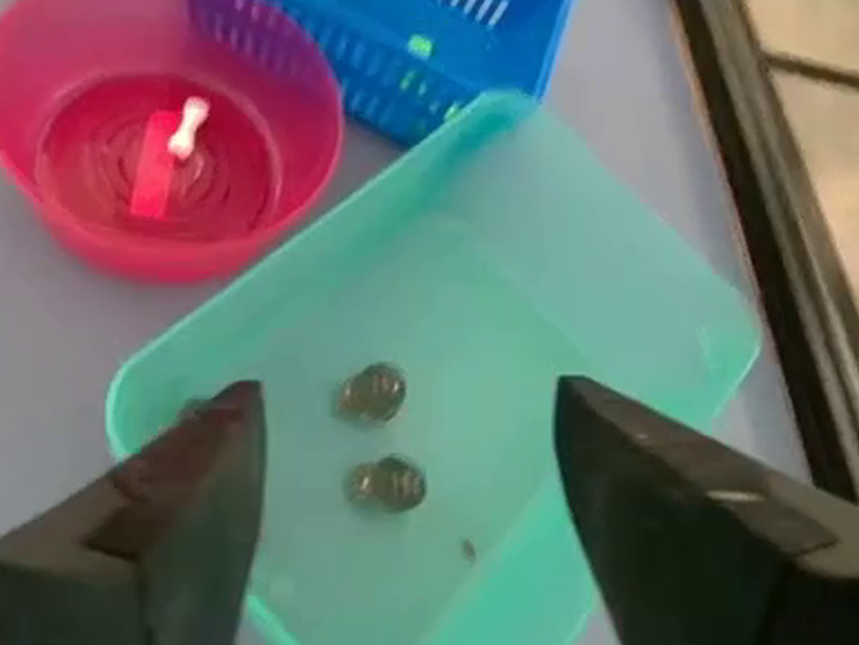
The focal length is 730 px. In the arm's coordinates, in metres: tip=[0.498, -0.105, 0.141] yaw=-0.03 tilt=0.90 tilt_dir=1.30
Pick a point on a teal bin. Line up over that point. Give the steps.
Teal bin: at (471, 382)
Where the gripper would land: (239, 563)
Error right in the image ≈ 0.085 m
Error up in the image ≈ 0.069 m
Image right, in the arm's axes = (cos(yaw), sin(yaw)) = (cos(-0.03), sin(-0.03)) = (1.000, -0.030)
Image up, in the arm's axes = (-sin(yaw), cos(yaw)) = (0.030, 1.000)
Move = error right × image right + error up × image up = 0.085 × (1.000, -0.030) + 0.069 × (0.030, 1.000) = (0.087, 0.066) m
Goal = tip + move = (0.498, -0.105) + (0.087, 0.066) = (0.585, -0.039) m
Length of the move = √(0.087² + 0.066²) = 0.109 m
Lined up before the move (within 0.02 m)? 0.109 ≥ 0.02, so no
